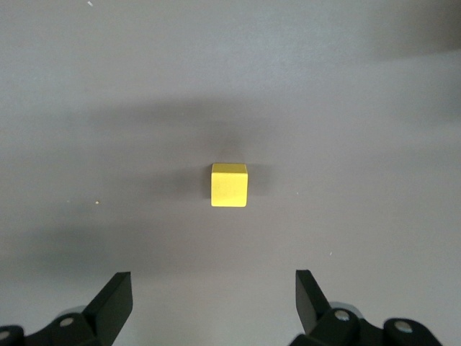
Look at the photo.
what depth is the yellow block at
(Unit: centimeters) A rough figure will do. 38
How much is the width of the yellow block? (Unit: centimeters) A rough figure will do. 5
